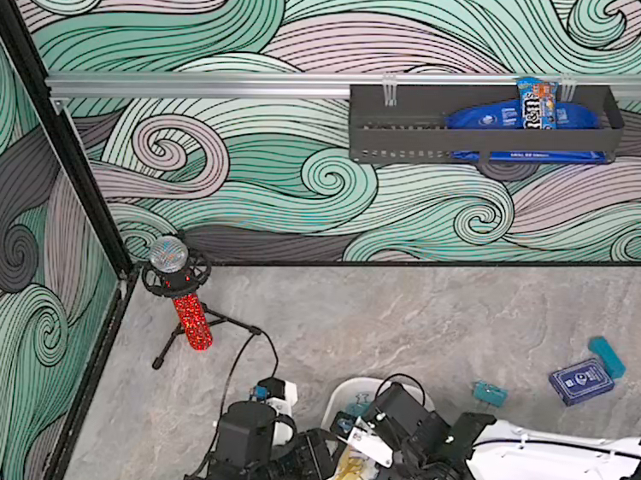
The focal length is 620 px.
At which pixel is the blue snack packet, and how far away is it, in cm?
(538, 96), 92.1 cm
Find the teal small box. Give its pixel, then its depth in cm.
(613, 364), 106.6 cm
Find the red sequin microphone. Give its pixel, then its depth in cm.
(174, 272), 87.6 cm
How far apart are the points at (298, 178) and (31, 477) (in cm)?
65.9
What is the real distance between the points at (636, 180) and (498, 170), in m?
0.25
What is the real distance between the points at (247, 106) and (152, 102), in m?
0.15
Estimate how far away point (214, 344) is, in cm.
111.0
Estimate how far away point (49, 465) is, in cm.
101.1
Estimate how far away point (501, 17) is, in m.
0.91
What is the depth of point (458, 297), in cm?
118.9
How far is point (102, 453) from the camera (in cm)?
97.3
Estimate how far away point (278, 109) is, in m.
1.03
